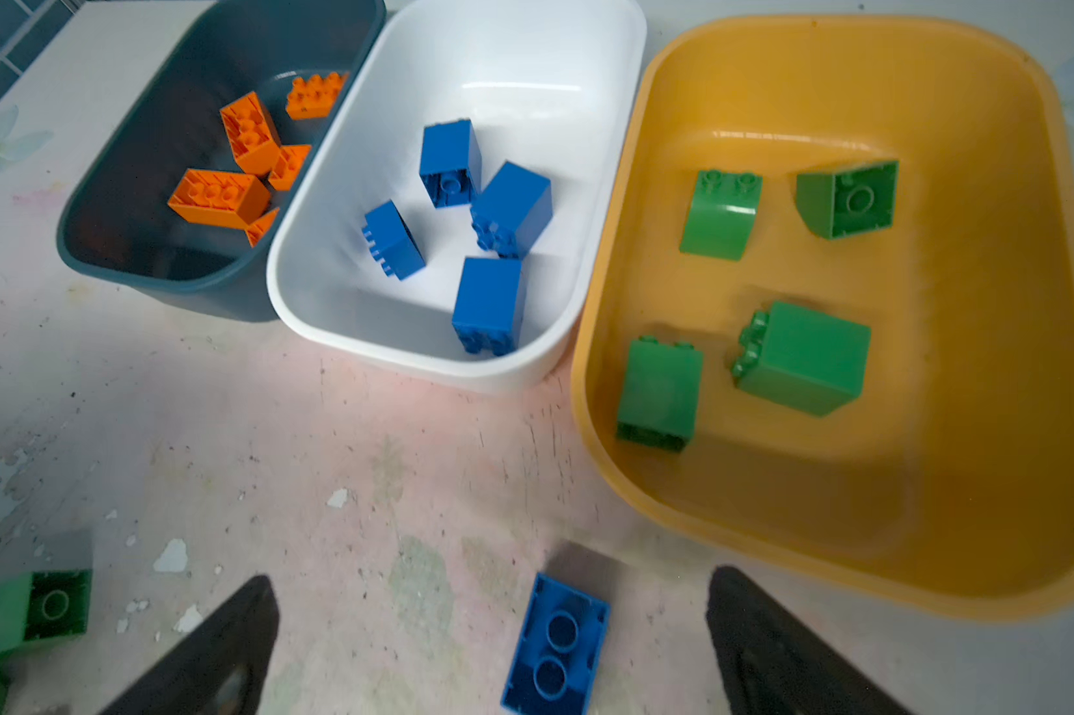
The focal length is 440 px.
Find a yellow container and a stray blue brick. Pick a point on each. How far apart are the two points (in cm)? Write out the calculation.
Yellow container: pixel (929, 496), depth ≈ 18.7 cm
Stray blue brick: pixel (565, 615), depth ≈ 18.2 cm
Difference across the image ≈ 16.3 cm
Depth difference = 18.7 - 18.2 = 0.5 cm
Total distance = sqrt(difference across the image^2 + depth difference^2) = sqrt(16.3^2 + 0.5^2) = 16.3 cm
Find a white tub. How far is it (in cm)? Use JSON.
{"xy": [518, 55], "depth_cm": 31.0}
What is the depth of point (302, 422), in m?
0.26
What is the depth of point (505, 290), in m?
0.23
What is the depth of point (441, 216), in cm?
30.0
